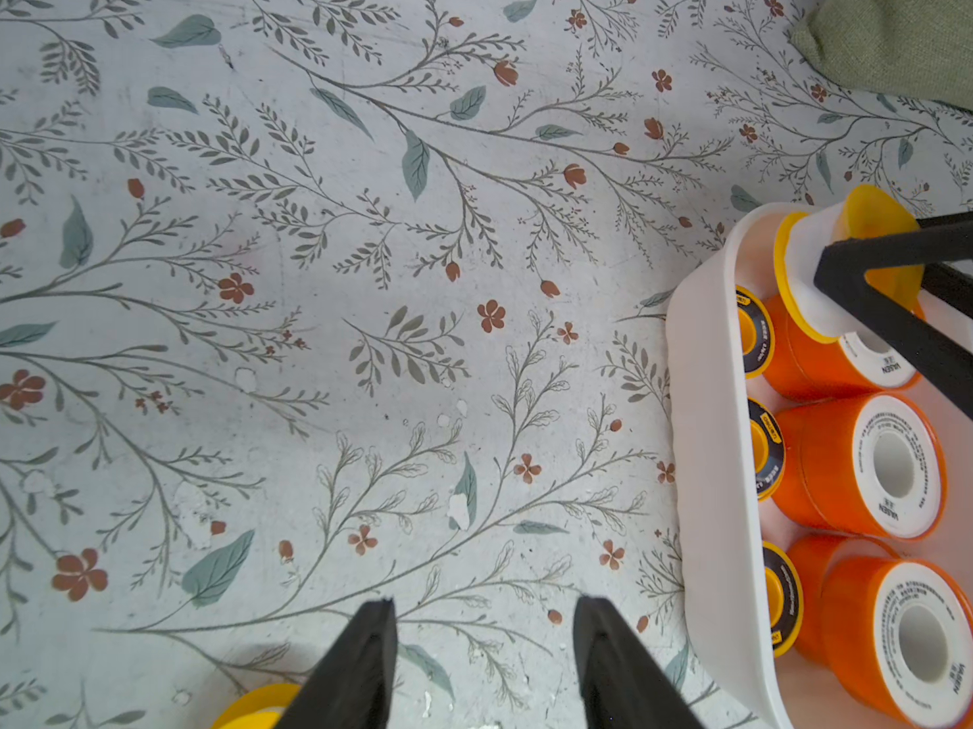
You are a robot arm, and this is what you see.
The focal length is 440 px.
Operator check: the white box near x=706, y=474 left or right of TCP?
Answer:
To reach the white box near x=706, y=474, the hand has to go right.
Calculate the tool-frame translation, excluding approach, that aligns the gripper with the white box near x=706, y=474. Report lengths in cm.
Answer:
The in-plane displacement from the gripper axis to the white box near x=706, y=474 amounts to 10.1 centimeters right and 5.0 centimeters down.
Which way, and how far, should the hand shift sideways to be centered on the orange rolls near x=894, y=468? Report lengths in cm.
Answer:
Measured sideways from the fingers, the position of the orange rolls near x=894, y=468 is 20.5 centimeters right.
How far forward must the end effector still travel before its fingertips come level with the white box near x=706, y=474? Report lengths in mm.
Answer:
The forward distance from the fingertips along the tool axis to the white box near x=706, y=474 is 107 millimeters.
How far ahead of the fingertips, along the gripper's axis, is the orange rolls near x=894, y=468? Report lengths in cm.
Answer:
Depth-wise, along the approach, the orange rolls near x=894, y=468 lies in front of the fingers by 12.0 centimeters.
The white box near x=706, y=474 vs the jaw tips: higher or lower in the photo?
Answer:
In the photo, the white box near x=706, y=474 appears higher than the jaw tips.
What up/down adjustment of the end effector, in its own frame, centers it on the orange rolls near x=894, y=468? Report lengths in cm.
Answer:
The gripper's vertical error to the orange rolls near x=894, y=468, expressed in its own frame, is 5.6 centimeters down.
